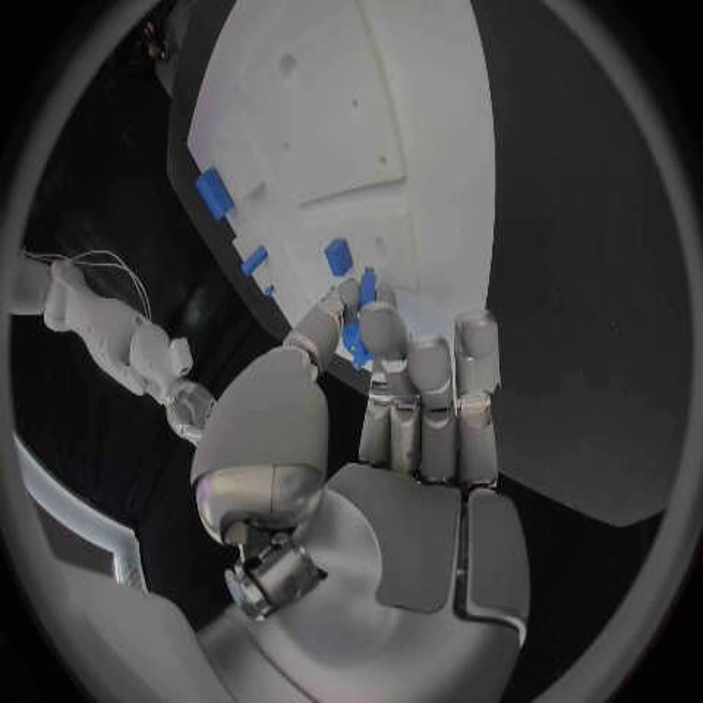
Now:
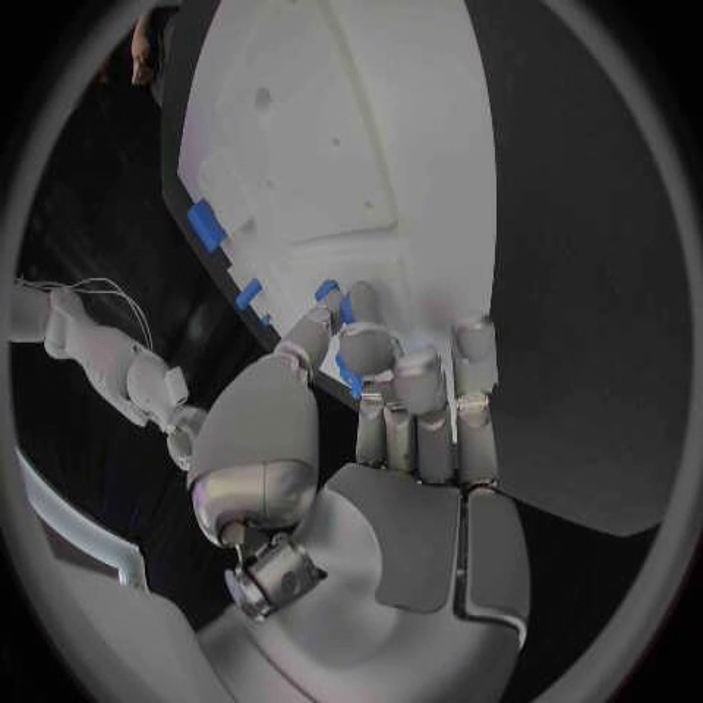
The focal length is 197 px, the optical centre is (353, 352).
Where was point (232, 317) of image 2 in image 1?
[232, 295]
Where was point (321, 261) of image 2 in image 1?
[332, 219]
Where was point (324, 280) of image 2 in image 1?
[333, 239]
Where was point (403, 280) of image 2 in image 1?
[410, 235]
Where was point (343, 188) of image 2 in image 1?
[359, 145]
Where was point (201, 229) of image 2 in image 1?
[209, 196]
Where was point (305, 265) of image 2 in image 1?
[315, 226]
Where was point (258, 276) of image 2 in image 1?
[264, 243]
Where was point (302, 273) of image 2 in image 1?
[311, 235]
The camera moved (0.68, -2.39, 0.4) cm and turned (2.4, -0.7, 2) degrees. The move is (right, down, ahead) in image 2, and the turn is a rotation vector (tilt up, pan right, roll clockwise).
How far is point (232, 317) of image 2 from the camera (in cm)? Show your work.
Match in image 1: (232, 295)
Lens distortion: too large to triangulate
Estimated depth ≈ 76.9 cm
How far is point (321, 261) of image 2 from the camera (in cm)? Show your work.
Match in image 1: (332, 219)
Lens distortion: too large to triangulate
Estimated depth ≈ 15.3 cm
